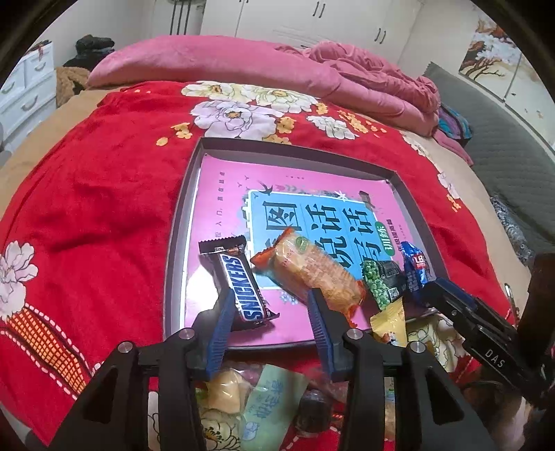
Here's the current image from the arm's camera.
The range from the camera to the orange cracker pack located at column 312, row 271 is 17 centimeters.
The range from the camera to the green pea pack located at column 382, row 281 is 18 centimeters.
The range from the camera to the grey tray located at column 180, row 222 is 18 centimeters.
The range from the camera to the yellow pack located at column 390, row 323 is 13 centimeters.
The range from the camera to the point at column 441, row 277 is 21 centimeters.
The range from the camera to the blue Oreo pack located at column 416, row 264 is 18 centimeters.
